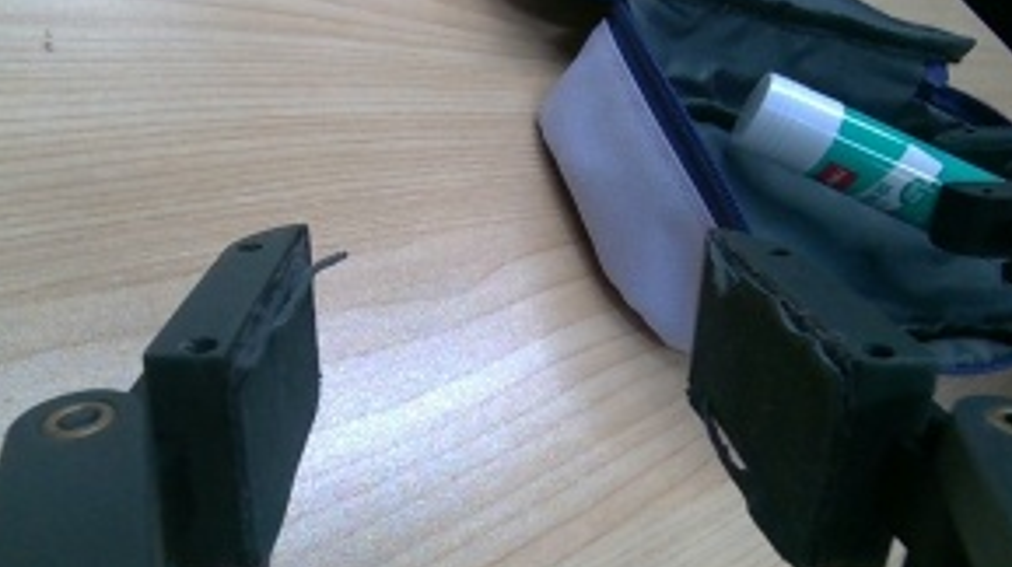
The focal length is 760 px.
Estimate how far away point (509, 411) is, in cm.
17.7
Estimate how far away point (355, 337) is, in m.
0.170
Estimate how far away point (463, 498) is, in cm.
16.0
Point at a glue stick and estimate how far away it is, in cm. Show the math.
Pixel: (800, 131)
Edges: (743, 106), (935, 191)
Span in the image = √((935 − 743)² + (191 − 106)²) = 210 px
Real span ≈ 6.6 cm
Depth = focal length × real span ÷ span in the image = 760 × 6.6 ÷ 210 = 23.9 cm
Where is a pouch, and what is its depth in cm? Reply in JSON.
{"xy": [719, 19], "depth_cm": 26.9}
